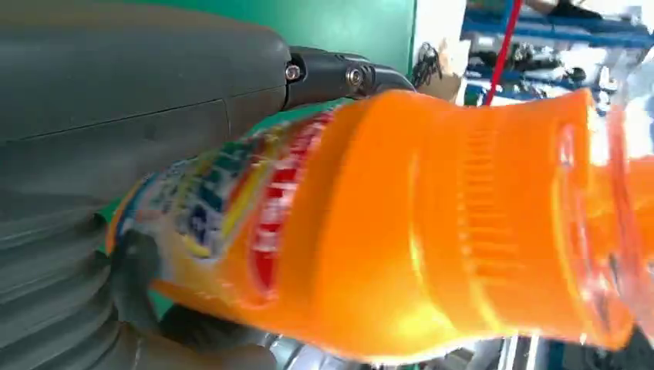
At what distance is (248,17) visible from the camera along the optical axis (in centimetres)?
35.0

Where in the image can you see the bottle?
(432, 232)
